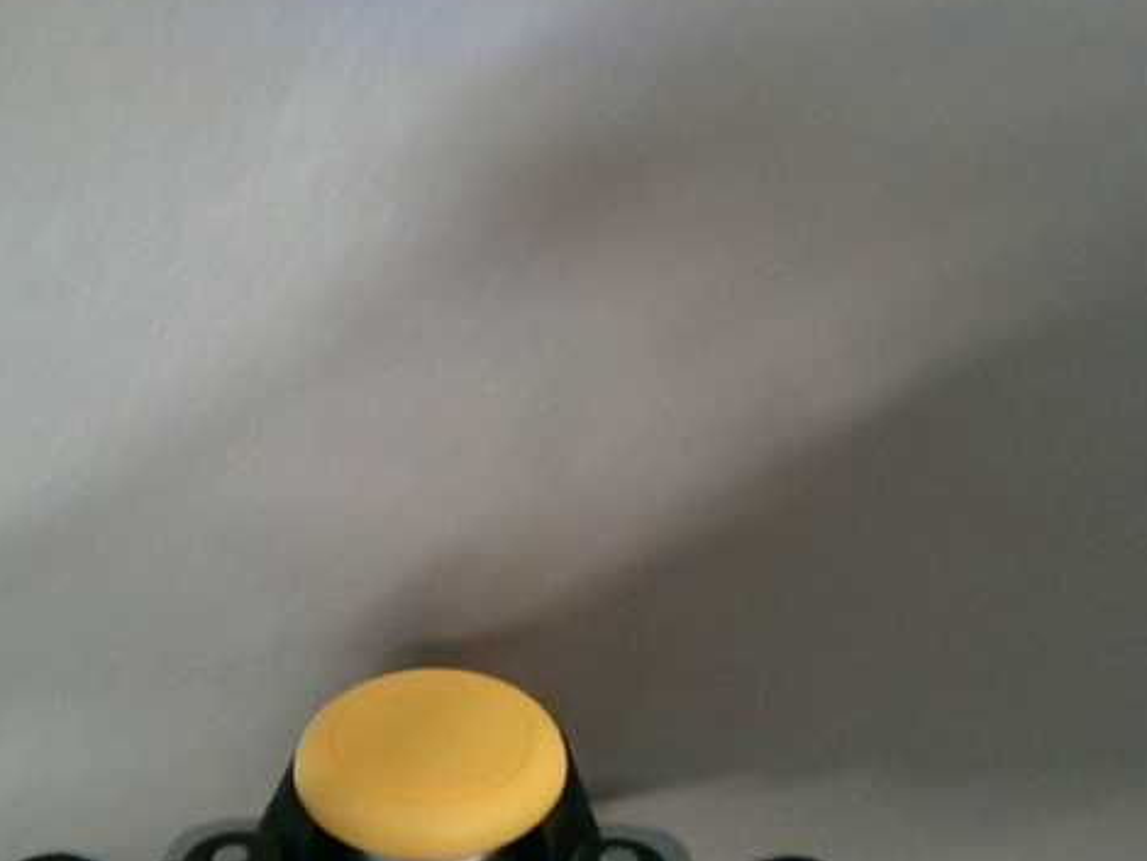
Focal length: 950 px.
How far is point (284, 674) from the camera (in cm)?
16.7
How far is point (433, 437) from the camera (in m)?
0.150
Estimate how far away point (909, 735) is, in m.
0.154
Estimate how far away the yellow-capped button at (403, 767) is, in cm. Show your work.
Actual span ≈ 3.7 cm
Endpoints: (294, 767), (567, 767)
Apparent span = 567 - 294 = 273 px
Depth = focal length * actual span / apparent span = 950 * 3.7 / 273 = 12.9 cm
